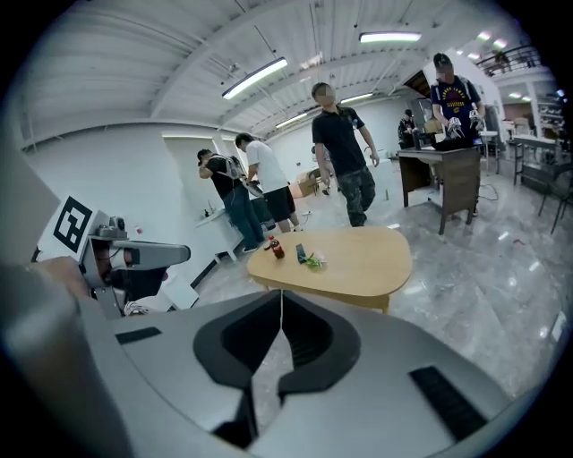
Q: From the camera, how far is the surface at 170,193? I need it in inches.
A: 70.1
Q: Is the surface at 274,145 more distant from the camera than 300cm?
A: yes
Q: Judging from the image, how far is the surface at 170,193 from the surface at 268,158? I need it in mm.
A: 1694
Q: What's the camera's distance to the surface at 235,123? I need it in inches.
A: 138.4
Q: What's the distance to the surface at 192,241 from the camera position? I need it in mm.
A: 1968
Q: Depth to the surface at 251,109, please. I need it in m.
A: 3.046
